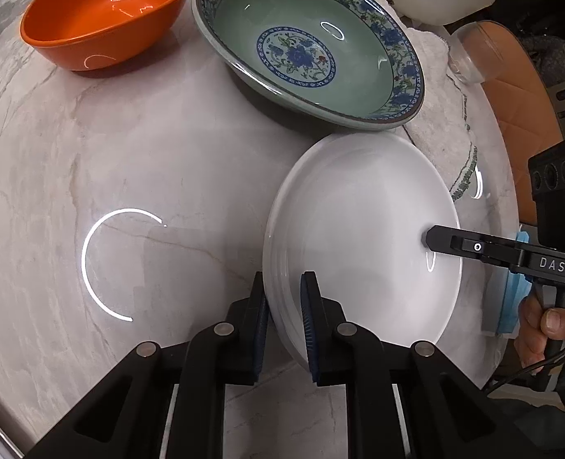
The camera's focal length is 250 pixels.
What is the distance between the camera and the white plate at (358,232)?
13.9 centimetres

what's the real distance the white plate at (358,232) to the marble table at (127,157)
12.7 centimetres

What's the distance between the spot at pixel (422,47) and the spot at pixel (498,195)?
20.8 centimetres

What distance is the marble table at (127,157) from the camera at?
10.1 centimetres

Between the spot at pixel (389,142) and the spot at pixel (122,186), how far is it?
13.8 centimetres

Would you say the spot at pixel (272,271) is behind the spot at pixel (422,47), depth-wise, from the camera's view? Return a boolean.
false

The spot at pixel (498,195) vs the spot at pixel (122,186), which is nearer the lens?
the spot at pixel (122,186)

